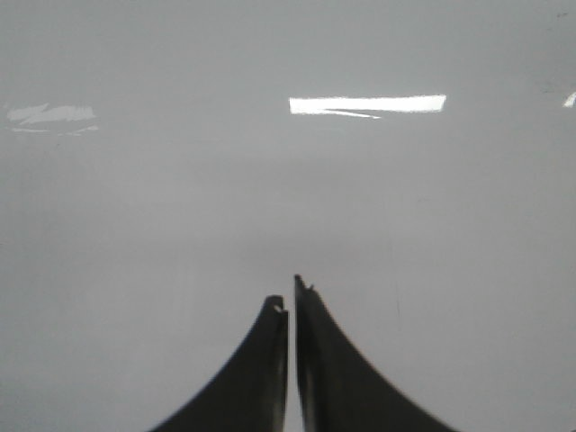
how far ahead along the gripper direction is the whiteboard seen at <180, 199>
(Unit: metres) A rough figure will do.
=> 0.27 m
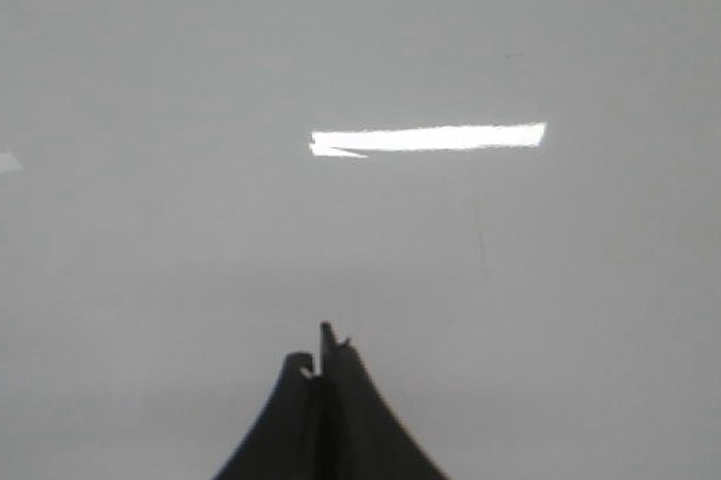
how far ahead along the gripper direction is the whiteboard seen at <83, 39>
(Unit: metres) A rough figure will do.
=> 0.27 m
